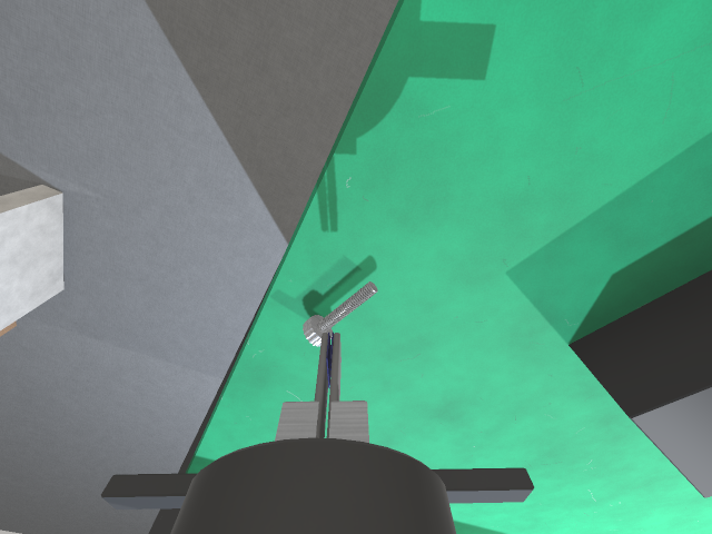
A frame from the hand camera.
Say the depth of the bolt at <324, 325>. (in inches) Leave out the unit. 7.0
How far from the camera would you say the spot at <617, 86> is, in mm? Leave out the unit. 122
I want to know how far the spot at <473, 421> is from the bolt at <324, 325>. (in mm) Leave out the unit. 173
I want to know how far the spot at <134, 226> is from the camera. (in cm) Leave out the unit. 103.0
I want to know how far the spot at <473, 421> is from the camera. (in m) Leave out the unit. 0.250
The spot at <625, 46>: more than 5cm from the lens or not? yes
